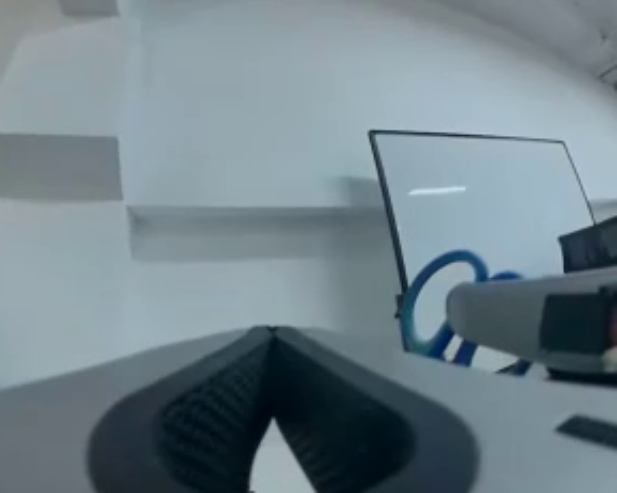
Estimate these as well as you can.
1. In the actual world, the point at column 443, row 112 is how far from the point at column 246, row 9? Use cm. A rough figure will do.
A straight line from the point at column 443, row 112 to the point at column 246, row 9 would be 115 cm long.
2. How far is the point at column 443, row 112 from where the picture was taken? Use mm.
The distance between the lens and the point at column 443, row 112 is 1547 mm.
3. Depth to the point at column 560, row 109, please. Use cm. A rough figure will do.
Along the camera's viewing axis, the point at column 560, row 109 is 219 cm out.
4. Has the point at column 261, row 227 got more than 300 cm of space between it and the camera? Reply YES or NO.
NO
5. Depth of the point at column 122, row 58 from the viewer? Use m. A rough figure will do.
In camera coordinates, the point at column 122, row 58 has a depth of 0.79 m.
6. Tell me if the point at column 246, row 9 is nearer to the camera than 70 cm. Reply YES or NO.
NO
